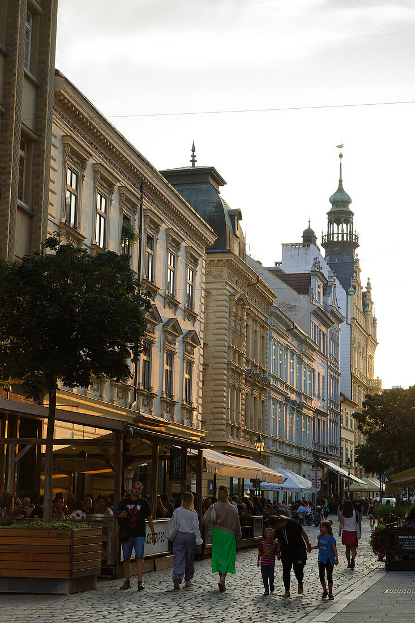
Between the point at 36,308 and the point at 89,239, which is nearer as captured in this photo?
the point at 36,308

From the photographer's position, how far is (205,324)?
145 ft

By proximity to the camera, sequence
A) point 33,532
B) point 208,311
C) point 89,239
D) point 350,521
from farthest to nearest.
point 208,311, point 89,239, point 350,521, point 33,532

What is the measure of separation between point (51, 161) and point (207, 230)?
1641 centimetres

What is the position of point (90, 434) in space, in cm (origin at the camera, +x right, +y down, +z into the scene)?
(-356, 372, 2612)

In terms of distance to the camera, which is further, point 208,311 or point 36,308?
point 208,311

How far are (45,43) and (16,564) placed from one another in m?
15.7

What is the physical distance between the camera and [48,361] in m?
13.6

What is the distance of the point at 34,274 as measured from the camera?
45.9 ft

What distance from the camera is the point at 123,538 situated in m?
14.5

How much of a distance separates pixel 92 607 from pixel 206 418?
1245 inches

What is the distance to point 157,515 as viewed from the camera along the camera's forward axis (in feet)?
64.1

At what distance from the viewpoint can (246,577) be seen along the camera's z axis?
17.2 m

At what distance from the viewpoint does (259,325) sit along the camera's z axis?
169ft

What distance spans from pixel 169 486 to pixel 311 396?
3506 cm

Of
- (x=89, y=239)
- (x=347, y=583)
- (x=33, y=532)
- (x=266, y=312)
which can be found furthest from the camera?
(x=266, y=312)

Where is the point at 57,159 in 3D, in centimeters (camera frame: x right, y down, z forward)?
(-416, -420, 2384)

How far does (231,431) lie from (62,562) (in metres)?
31.9

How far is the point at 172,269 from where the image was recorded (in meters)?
35.0

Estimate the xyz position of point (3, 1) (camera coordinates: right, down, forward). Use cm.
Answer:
(-514, -782, 2172)

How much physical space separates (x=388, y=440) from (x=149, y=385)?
59.2 ft

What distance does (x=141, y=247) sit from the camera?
30922mm

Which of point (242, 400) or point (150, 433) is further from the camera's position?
point (242, 400)
